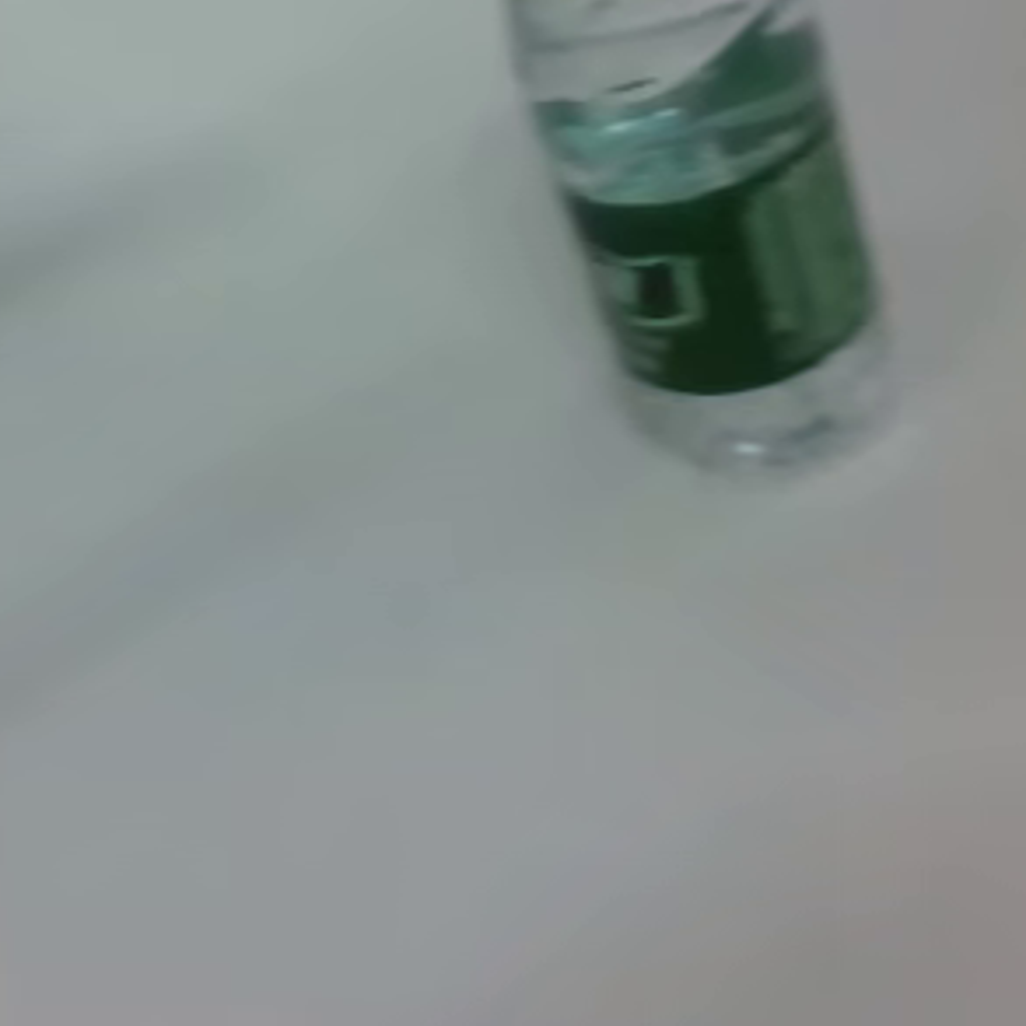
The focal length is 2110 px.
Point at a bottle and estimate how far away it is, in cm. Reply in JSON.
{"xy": [660, 8], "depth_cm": 39.9}
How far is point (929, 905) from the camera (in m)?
0.374
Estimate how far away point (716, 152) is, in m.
0.411
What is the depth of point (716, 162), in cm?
41.2
